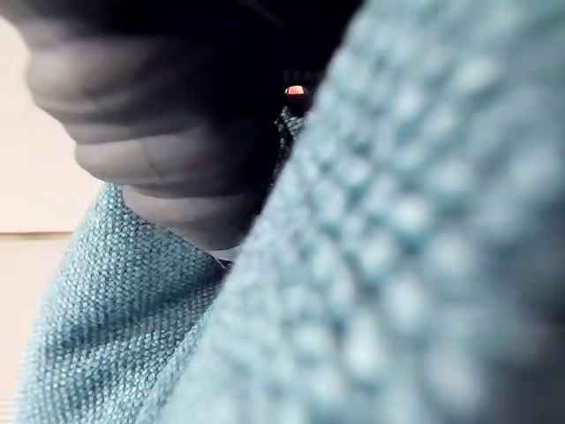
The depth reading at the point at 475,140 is 0.029 m.
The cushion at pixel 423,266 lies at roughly 0.029 m from the camera.
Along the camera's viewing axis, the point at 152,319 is 0.075 m out.
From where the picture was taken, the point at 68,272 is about 0.073 m away.
